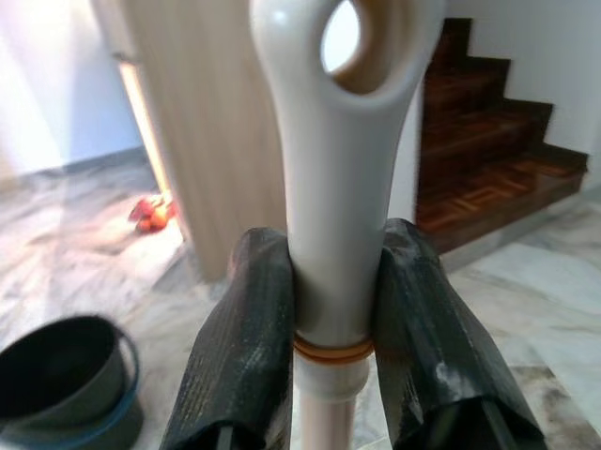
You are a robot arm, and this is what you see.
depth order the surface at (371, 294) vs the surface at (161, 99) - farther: surface at (161, 99)
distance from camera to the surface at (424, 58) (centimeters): 6.5
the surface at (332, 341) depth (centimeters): 8.9
